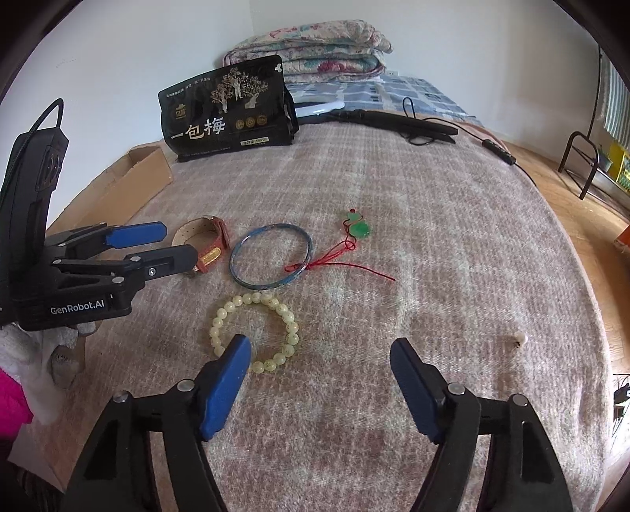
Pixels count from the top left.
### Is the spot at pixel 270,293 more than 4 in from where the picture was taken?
Yes.

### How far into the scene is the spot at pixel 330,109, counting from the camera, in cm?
39.1 cm, roughly.

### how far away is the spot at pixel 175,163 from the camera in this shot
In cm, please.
Its depth is about 37.3 cm.

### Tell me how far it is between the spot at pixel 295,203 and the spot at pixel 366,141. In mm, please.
That's roughly 181 mm.

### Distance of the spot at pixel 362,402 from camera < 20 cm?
Yes.

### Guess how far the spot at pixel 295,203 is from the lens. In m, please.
The depth is 0.234 m.

